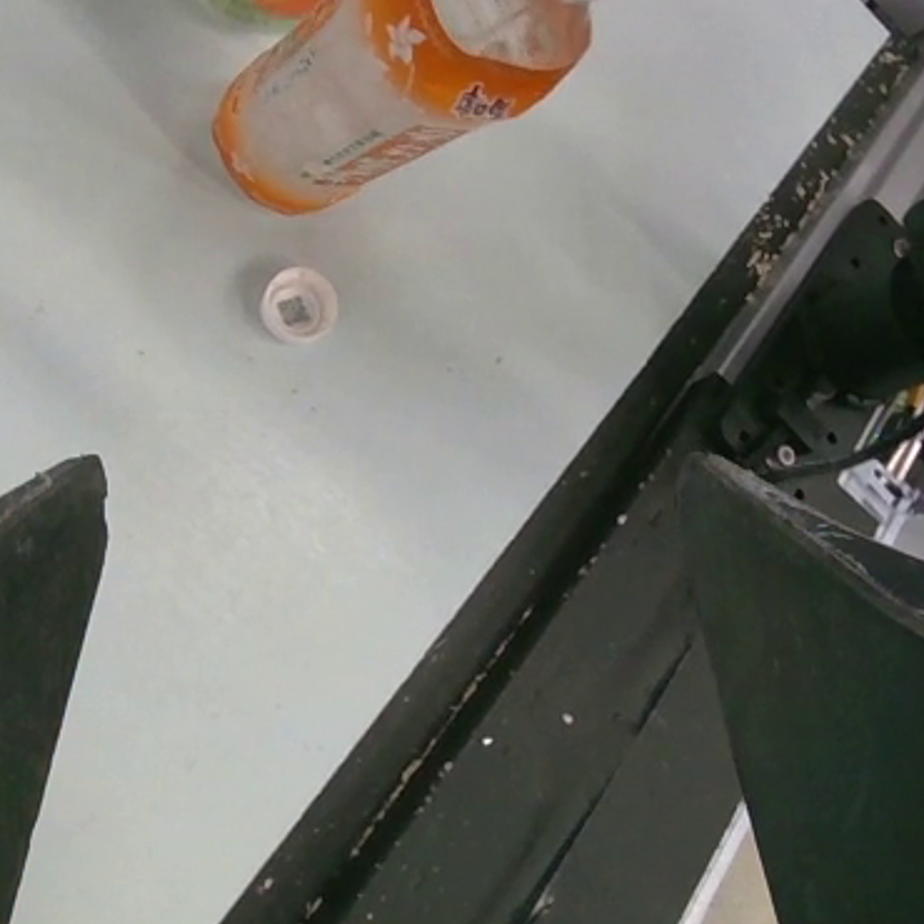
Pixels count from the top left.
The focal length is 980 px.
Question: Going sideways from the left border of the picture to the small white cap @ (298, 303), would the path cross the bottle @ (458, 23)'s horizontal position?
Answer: no

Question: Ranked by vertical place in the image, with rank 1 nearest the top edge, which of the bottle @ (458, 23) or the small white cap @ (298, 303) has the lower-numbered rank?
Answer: the bottle

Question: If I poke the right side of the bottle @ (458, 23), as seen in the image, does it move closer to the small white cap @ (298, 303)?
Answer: yes

